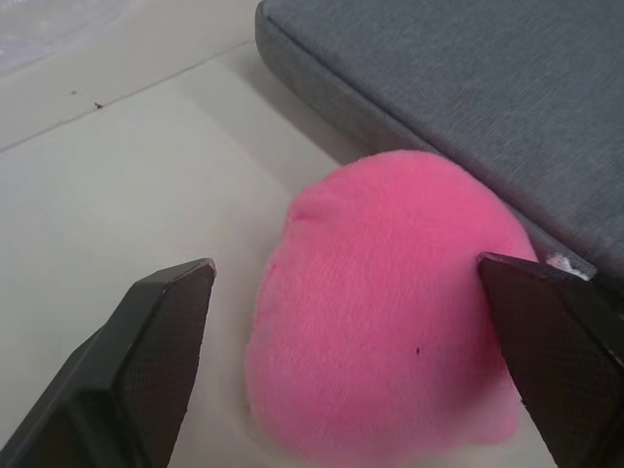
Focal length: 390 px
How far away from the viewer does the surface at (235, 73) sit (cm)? approx. 23.0 cm
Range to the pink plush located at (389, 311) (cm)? approx. 9.0 cm
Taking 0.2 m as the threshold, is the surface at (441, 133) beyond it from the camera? no
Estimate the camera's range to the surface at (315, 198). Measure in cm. approx. 10.8 cm
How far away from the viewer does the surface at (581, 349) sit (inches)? approx. 2.5 in
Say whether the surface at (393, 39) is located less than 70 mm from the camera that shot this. no
